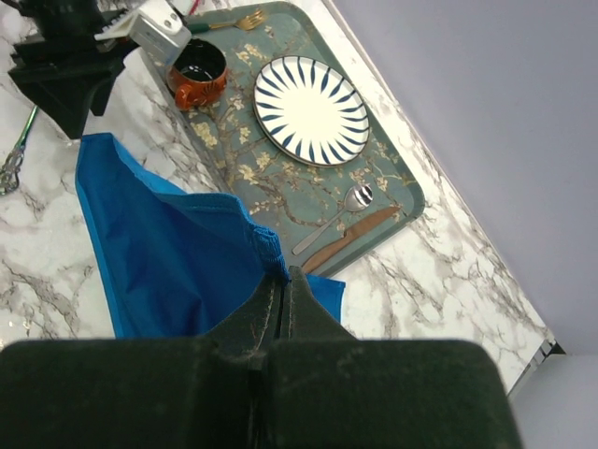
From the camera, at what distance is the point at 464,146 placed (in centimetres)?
65.2

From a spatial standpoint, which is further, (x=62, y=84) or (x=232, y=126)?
(x=232, y=126)

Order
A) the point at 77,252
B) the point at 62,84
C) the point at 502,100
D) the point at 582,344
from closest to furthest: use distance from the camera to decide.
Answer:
1. the point at 62,84
2. the point at 77,252
3. the point at 502,100
4. the point at 582,344

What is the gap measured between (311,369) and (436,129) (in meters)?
0.719

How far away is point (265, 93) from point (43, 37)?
298mm

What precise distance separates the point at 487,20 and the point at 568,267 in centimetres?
41.5

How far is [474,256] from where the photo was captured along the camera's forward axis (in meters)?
0.650

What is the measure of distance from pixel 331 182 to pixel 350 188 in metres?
0.033

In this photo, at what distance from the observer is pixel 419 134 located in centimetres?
69.9

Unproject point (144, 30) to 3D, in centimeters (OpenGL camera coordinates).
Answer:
(-13.8, 17.2, -31.9)

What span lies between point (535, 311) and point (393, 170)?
37.3 cm

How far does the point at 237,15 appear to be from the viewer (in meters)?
0.602

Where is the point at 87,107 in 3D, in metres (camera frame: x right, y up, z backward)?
(-0.215, 0.120, -0.365)

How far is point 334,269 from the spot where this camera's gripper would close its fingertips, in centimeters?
37.8

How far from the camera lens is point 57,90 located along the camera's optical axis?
0.348 metres

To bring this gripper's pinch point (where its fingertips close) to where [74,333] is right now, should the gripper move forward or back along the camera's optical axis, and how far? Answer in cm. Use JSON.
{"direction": "forward", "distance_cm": 23.4}

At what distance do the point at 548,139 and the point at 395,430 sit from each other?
2.133 feet

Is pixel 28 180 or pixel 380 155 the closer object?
pixel 28 180

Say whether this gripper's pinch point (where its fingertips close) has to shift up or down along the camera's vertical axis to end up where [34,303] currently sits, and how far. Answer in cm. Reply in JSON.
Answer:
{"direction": "down", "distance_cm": 6.1}

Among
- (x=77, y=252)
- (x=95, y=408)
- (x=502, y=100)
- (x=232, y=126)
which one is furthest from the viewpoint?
(x=502, y=100)

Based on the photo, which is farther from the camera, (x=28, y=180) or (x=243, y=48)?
(x=243, y=48)

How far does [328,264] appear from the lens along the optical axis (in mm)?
521

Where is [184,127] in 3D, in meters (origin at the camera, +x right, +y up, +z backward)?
(-0.163, 0.138, -0.511)

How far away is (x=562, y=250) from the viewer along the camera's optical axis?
0.601 metres

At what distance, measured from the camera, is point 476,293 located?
0.625 m

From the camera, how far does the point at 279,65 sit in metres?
0.589

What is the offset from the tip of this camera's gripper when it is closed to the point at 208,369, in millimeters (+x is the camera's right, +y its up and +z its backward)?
(-4, 4, 108)
